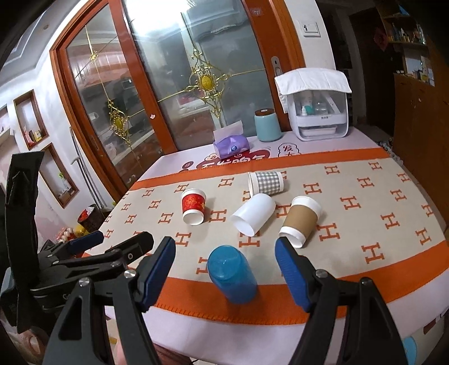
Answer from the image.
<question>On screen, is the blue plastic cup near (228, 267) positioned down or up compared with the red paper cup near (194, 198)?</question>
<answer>down</answer>
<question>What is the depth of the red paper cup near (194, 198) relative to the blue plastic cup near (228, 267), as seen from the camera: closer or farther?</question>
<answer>farther</answer>
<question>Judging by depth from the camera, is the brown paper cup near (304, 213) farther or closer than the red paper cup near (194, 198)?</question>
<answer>closer</answer>
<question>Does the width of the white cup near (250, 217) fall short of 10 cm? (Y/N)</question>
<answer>Y</answer>
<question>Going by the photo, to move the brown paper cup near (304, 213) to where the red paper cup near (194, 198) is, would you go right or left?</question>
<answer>left</answer>
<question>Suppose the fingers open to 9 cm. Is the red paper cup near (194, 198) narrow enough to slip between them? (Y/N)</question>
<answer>Y</answer>
